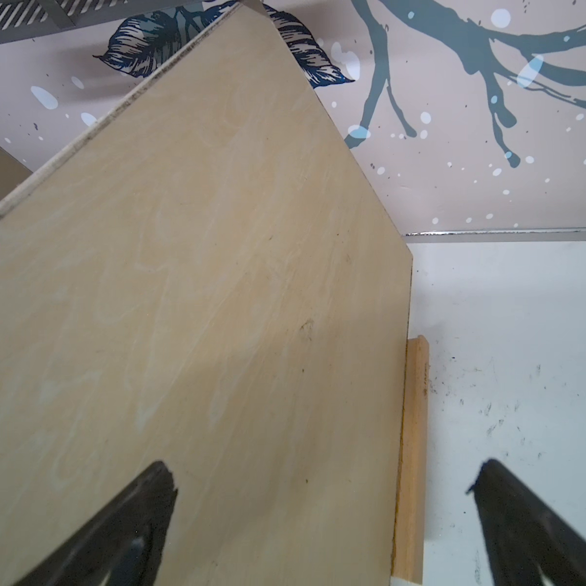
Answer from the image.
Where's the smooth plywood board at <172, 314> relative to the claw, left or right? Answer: Left, judging by the image.
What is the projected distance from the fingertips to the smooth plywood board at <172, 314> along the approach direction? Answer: Estimated 0.064 m.
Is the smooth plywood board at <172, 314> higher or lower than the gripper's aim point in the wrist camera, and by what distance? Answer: About 0.013 m up.
